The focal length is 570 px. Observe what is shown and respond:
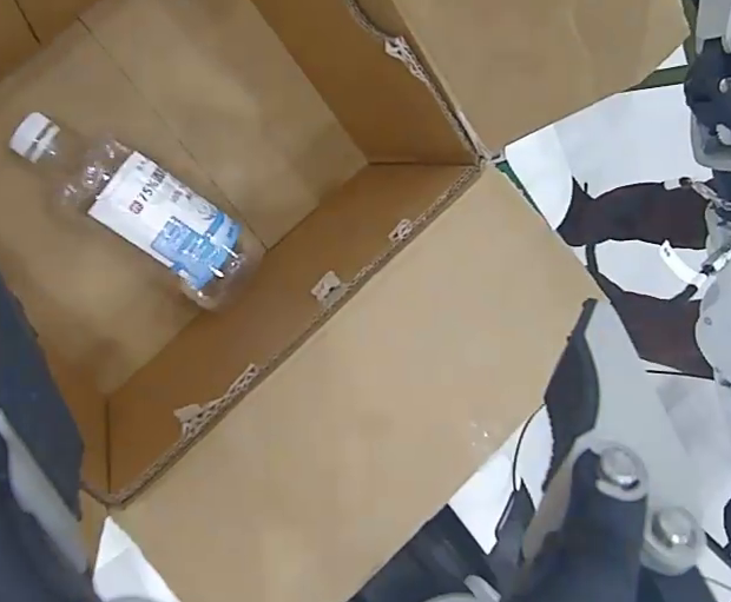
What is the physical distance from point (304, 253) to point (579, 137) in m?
1.152

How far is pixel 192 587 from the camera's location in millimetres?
291

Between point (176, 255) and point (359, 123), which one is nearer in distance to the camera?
point (176, 255)

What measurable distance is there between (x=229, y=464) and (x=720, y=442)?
6.500 ft

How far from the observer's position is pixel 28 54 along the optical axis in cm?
34.4

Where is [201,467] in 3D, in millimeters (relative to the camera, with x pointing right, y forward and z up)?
(-89, 300, -90)

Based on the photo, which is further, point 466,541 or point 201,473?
point 466,541

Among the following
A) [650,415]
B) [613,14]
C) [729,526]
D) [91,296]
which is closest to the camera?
[650,415]

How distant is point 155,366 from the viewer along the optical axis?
1.351 ft

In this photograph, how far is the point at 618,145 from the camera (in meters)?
1.404

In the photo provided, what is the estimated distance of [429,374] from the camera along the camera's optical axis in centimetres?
32.4

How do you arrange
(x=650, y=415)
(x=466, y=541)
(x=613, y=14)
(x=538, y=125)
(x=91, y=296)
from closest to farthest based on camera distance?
(x=650, y=415)
(x=613, y=14)
(x=538, y=125)
(x=91, y=296)
(x=466, y=541)

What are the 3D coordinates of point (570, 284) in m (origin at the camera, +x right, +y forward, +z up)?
(0.123, 0.353, 0.010)

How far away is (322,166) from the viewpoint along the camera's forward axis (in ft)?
1.521

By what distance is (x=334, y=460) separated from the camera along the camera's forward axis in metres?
0.309

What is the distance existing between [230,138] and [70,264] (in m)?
0.155

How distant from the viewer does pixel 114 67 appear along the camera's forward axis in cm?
38.0

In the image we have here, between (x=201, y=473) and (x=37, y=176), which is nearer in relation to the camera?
(x=201, y=473)

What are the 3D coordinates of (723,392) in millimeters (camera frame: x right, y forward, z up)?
(277, 462, -71)

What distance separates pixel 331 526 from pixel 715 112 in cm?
31.7

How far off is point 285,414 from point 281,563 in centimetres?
7.8

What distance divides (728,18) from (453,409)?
0.260 metres

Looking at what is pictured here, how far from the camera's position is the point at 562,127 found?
1.331 meters
